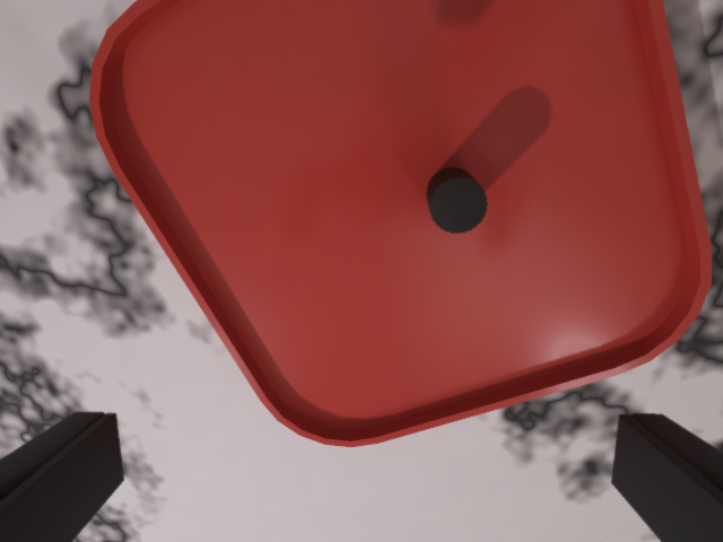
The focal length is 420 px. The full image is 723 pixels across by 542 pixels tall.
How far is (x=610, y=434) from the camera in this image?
7.16 inches

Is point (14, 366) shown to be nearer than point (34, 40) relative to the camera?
No

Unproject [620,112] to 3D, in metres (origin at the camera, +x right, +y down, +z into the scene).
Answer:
(0.083, -0.051, 0.133)

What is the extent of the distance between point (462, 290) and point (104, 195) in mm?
145

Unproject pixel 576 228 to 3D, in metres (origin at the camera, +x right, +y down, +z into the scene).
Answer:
(0.076, -0.015, 0.148)

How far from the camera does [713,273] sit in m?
0.152

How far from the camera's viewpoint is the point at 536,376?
0.562 ft

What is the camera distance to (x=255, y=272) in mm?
167

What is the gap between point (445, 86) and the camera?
135 mm

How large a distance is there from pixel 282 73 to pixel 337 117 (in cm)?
2.3

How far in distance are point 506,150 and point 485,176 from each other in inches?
0.42

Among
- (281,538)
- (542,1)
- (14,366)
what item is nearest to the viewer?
(542,1)

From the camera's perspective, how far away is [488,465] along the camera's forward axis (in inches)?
7.68

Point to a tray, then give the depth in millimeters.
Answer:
(343, 162), 147 millimeters

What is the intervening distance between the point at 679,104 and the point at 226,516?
0.269 meters

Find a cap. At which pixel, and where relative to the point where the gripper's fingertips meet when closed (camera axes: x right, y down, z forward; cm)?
(455, 200), offset (2.7, -6.0, 3.5)

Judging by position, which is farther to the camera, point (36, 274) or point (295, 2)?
point (36, 274)

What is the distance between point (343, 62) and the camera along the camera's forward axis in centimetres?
13.5

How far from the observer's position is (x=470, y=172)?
0.144 meters
